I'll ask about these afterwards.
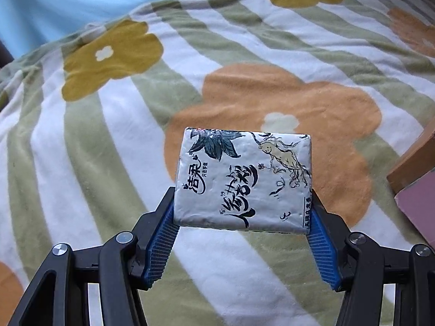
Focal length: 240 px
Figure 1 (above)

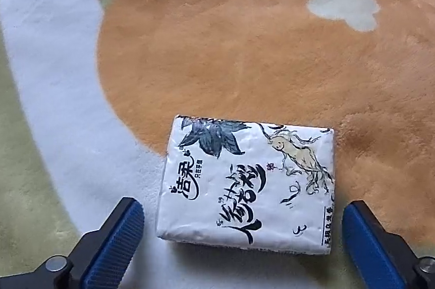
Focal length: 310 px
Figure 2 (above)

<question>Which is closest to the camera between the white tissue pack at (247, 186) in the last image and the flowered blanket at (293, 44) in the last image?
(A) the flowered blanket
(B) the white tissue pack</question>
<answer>(B) the white tissue pack</answer>
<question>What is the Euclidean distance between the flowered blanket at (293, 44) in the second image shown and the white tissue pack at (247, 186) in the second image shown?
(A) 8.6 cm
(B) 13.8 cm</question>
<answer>(A) 8.6 cm</answer>
